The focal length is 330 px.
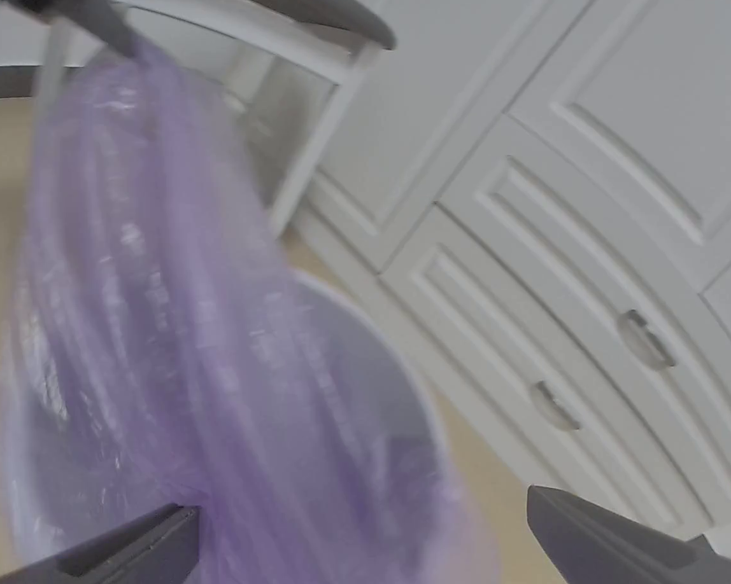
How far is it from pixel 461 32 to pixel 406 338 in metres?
0.571

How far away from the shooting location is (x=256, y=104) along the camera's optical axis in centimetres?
68.1

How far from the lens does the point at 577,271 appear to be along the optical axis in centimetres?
44.1

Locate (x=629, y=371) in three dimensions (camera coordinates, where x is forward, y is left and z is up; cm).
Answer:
(40.8, -40.1, -11.1)

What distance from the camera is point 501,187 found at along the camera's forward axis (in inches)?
19.31

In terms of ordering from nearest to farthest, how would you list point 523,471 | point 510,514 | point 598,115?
point 598,115 → point 510,514 → point 523,471

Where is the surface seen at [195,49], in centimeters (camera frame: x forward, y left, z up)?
(88.2, 54.5, 80.0)

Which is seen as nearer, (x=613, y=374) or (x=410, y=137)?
(x=613, y=374)

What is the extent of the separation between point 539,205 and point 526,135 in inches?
4.31

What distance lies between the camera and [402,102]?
1.855 ft

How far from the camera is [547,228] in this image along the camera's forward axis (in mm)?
459

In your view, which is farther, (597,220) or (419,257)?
(419,257)

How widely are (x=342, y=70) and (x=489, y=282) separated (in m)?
0.382

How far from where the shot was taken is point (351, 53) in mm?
371

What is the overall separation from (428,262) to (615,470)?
50.1 cm

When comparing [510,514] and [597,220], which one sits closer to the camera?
[597,220]

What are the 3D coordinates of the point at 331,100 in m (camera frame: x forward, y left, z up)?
(0.399, 0.044, 0.249)

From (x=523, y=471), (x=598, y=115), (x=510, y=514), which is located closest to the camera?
(x=598, y=115)

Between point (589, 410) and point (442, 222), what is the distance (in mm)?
403

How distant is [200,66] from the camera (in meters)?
0.930

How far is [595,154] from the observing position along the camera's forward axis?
1.319ft

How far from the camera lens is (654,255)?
372 mm

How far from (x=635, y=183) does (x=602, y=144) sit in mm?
71
